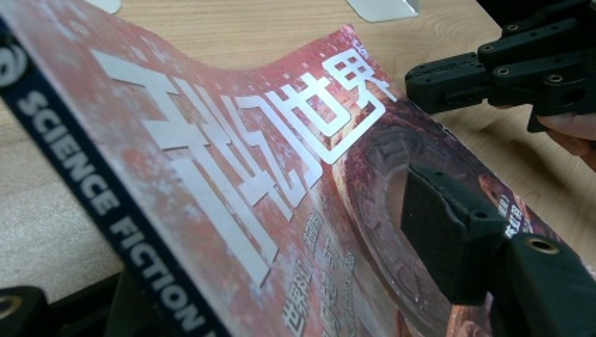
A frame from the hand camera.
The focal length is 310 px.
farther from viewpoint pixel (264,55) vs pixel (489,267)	pixel (264,55)
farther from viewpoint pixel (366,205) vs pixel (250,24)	pixel (250,24)
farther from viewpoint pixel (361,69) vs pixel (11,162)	pixel (361,69)
